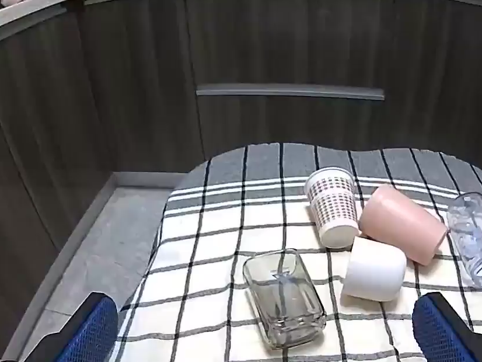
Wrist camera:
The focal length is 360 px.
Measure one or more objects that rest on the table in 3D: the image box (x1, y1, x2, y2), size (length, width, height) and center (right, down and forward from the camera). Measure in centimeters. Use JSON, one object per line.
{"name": "clear glass cup", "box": [243, 249, 326, 349], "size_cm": [9.9, 6.2, 5.5], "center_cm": [4.1, 12.9, 36.1]}
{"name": "white cup", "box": [343, 238, 407, 302], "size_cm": [6.4, 4.8, 6.4], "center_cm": [14.8, 10.8, 36.9]}

